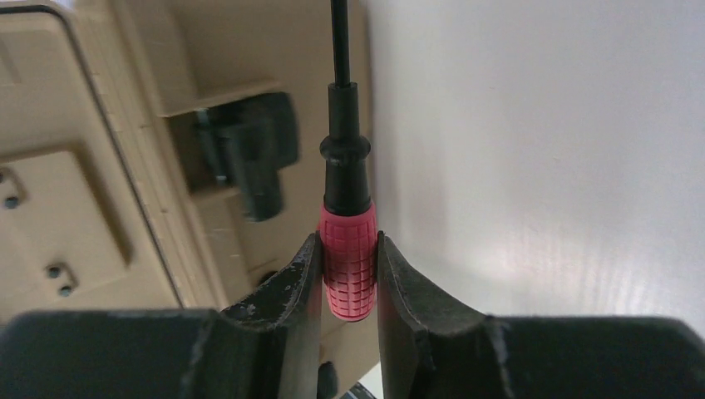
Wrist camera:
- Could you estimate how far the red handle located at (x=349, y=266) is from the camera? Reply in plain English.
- The z-distance from the camera to the red handle located at (x=349, y=266) is 13.1 centimeters.
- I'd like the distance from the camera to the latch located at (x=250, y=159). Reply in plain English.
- The depth of the latch located at (x=250, y=159) is 17.0 centimeters.
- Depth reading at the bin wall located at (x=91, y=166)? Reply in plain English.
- From where the picture was taken, the bin wall located at (x=91, y=166) is about 40.1 centimeters away.
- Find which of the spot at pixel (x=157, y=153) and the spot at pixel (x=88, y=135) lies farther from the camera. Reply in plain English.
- Of the spot at pixel (x=157, y=153) and the spot at pixel (x=88, y=135), the more distant from the viewpoint is the spot at pixel (x=88, y=135).
